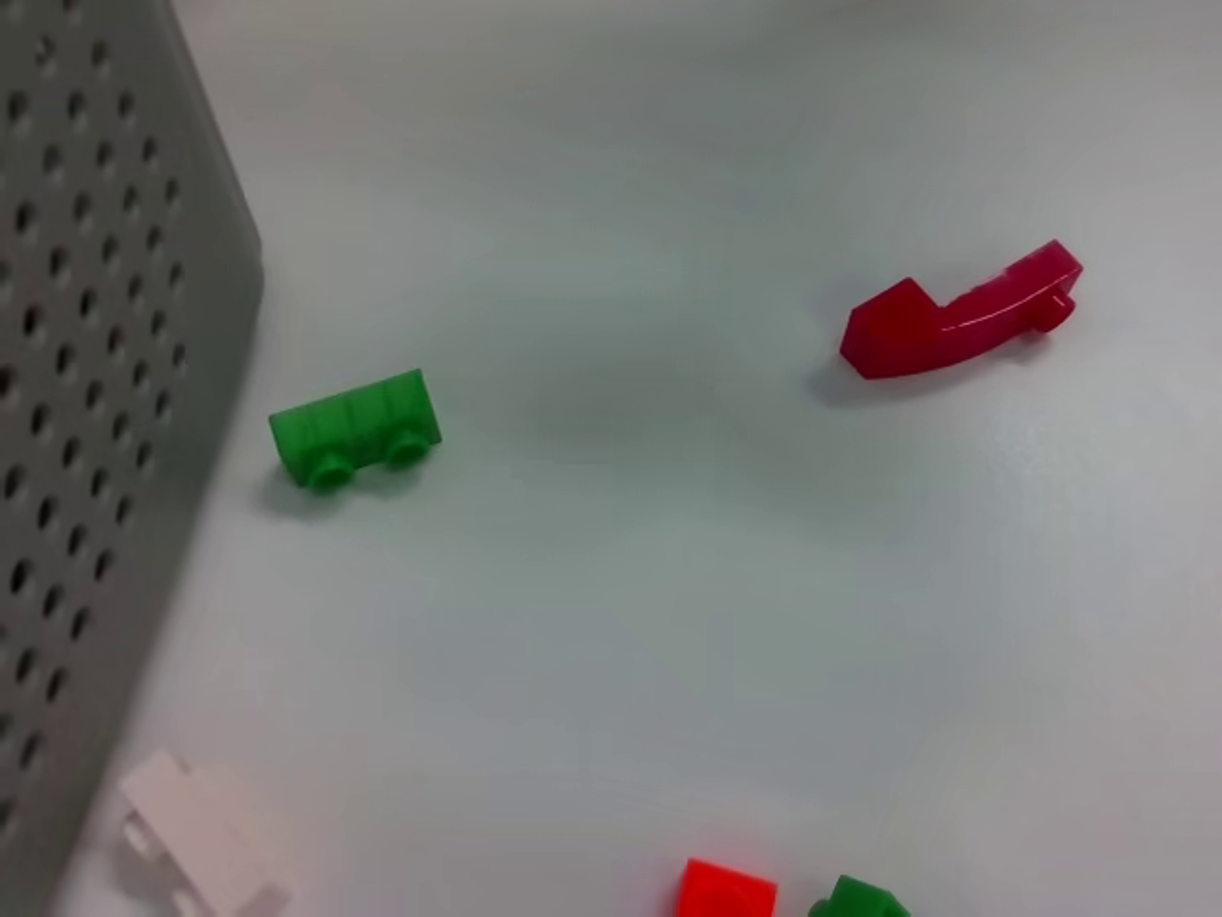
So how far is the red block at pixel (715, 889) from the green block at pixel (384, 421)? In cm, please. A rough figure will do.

11

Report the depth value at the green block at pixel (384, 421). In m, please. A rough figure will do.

0.23

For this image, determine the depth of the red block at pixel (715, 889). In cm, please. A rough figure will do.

19

